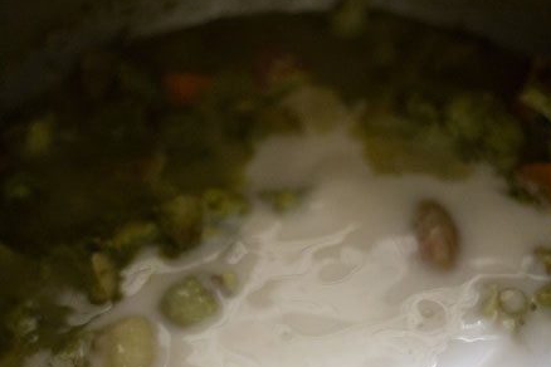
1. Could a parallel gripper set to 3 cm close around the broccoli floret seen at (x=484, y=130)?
yes
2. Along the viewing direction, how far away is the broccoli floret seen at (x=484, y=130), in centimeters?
38.2 cm from the camera.
